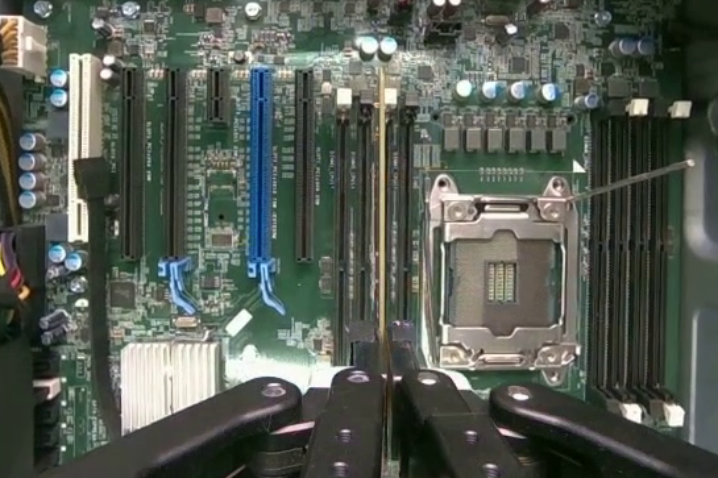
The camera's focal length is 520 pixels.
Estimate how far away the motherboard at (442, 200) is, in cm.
25.3
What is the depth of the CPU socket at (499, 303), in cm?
24.9
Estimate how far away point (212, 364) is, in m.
0.242
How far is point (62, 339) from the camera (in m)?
0.248
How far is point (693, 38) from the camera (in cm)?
24.7
